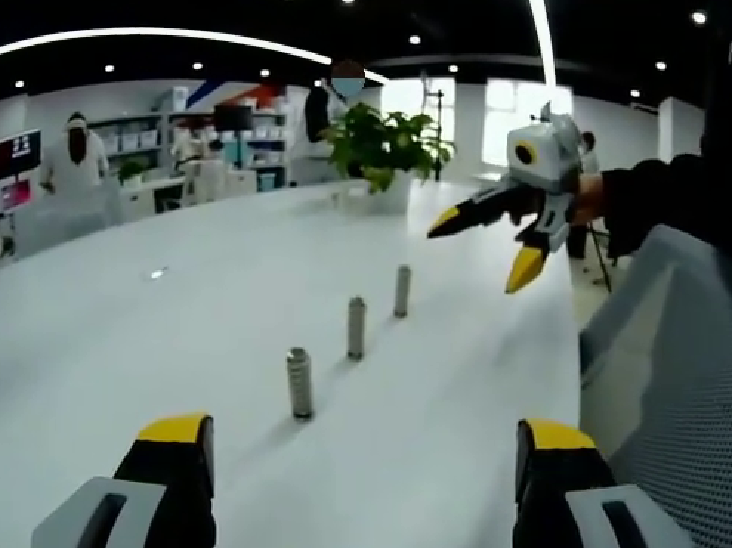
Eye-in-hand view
Camera-to-point (x=330, y=271) range, in cm? Reply in plain English. The camera is 47.8 centimetres from point (x=330, y=271).
I'm wondering how far point (x=413, y=302) is from point (x=281, y=346). Use cm. Reply in plain English. That's roughly 17.4 centimetres.
Does the camera see point (x=596, y=104) at a greater distance than point (x=374, y=406)? Yes.
Could you tell me how far apart point (x=596, y=104) and point (x=330, y=271) really are, in cm? Reply in plain English. It's about 539.1 centimetres.
Depth to point (x=413, y=302), please. Use cm. Reply in plain English. 38.6 centimetres or so.
Tell me how far into the scene point (x=527, y=269) sits, measured from the camera. Use cm. Reply in plain English. Roughly 25.5 centimetres.
